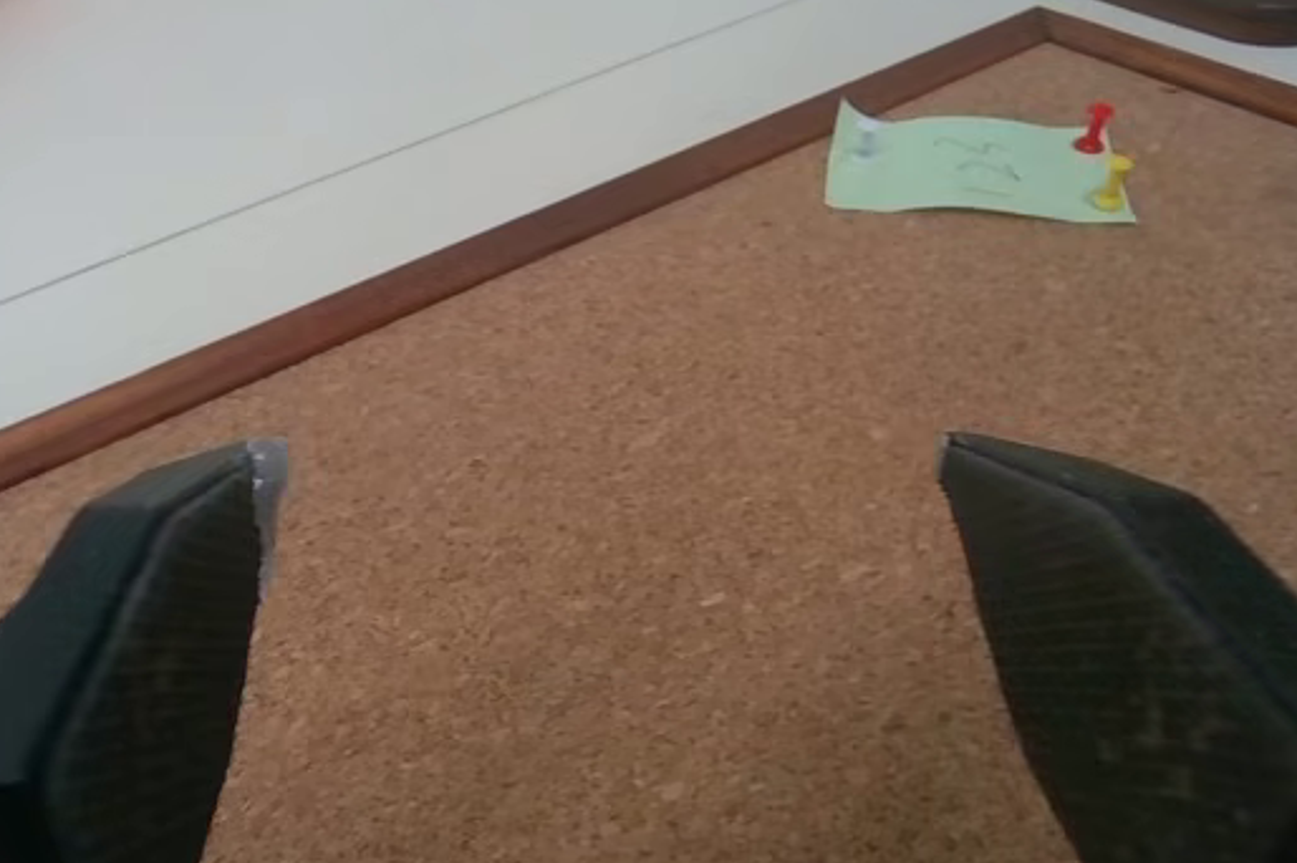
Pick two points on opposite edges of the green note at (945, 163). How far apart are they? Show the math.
Actual size ≈ 7.0 cm
Endpoints: (831, 154), (1105, 177)
Apparent size = √((1105 − 831)² + (177 − 154)²) = 275 px
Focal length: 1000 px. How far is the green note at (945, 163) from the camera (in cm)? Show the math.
Distance = focal length × actual size / apparent size = 1000 × 7.0 / 275 = 25.5 cm
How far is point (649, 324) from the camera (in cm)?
23.2
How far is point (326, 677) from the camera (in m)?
0.17
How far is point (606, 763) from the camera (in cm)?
15.2
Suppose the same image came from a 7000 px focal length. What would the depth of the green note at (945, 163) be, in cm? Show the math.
Distance = focal length × actual size / apparent size = 7000 × 7.0 / 275 = 178.2 cm
